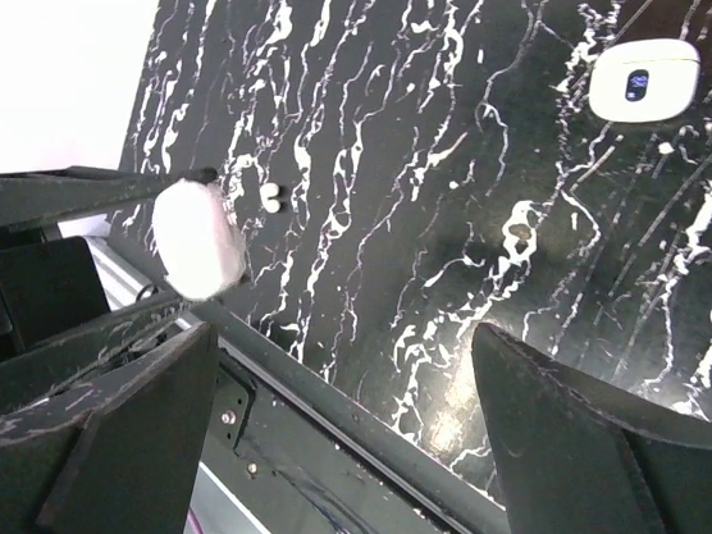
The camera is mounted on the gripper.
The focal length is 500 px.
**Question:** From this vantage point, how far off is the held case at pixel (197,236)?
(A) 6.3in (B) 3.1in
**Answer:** (A) 6.3in

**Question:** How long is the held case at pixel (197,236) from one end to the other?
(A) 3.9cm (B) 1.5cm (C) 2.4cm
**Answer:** (A) 3.9cm

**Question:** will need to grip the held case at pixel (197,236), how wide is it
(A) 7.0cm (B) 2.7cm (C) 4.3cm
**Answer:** (B) 2.7cm

